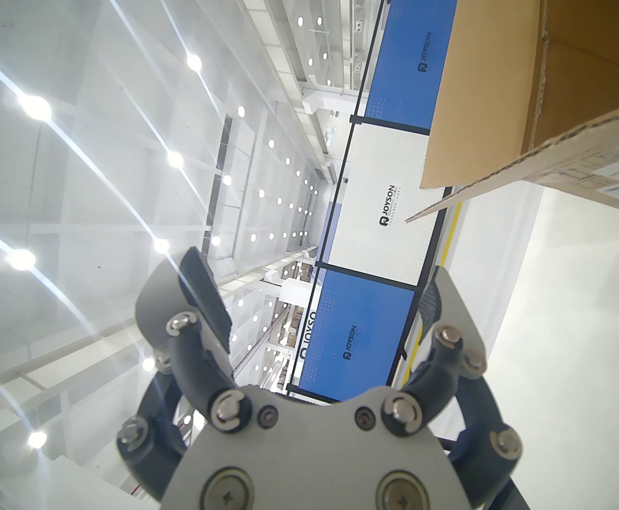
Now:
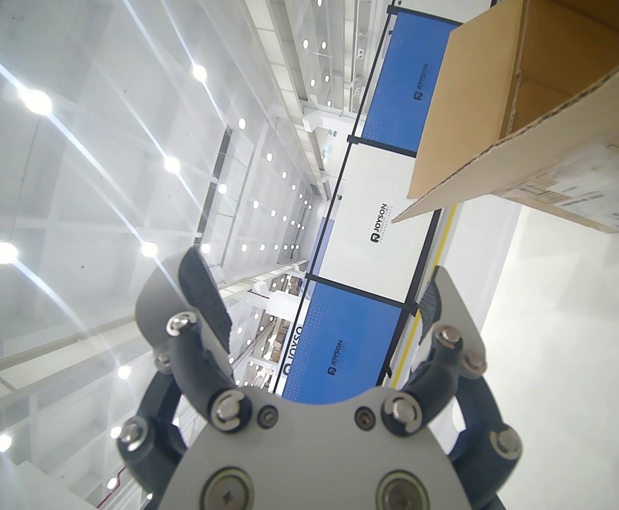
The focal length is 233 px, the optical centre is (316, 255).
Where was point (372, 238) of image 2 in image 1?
[381, 222]
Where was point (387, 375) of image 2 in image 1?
[402, 357]
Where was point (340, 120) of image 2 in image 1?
[342, 99]
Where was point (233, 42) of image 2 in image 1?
[225, 26]
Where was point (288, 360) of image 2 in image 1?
[304, 344]
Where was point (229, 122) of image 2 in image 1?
[228, 111]
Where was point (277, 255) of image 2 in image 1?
[287, 243]
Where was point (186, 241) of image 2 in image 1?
[196, 235]
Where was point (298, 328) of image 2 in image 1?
[311, 314]
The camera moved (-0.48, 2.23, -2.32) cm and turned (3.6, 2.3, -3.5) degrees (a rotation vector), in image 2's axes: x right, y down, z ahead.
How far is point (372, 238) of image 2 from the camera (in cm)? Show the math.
In image 1: (381, 222)
Lens distortion: small
With the camera's turn undone = (381, 222) rotated by (-3.6, -2.3, 3.5) degrees = (372, 241)
Shift in y = 241 - 238 = 3 px, too small to triangulate
Estimated depth ≈ 233.2 cm
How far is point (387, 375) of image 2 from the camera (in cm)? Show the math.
In image 1: (402, 357)
Lens distortion: small
With the camera's turn undone = (402, 357) rotated by (-3.6, -2.3, 3.5) degrees = (387, 378)
Shift in y = 378 - 375 = 3 px, too small to triangulate
Estimated depth ≈ 240.4 cm
